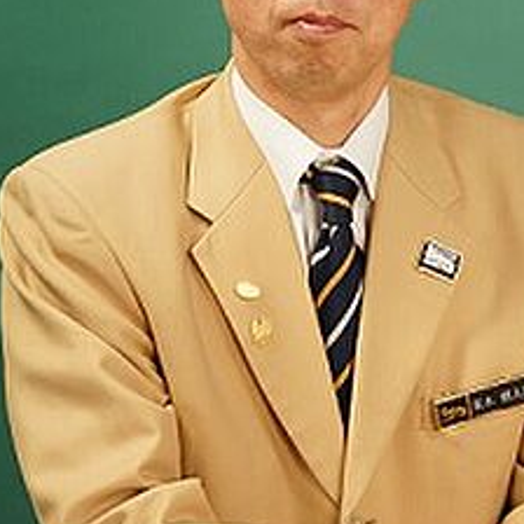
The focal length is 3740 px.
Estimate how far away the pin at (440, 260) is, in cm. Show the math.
Edges: (419, 253), (461, 267)
True span ≈ 2.9 cm
Apparent span = √((461 - 419)² + (267 - 253)²) = 44 px
Distance from the camera = focal length · true span / apparent span = 3740 · 2.9 / 44 = 246.5 cm
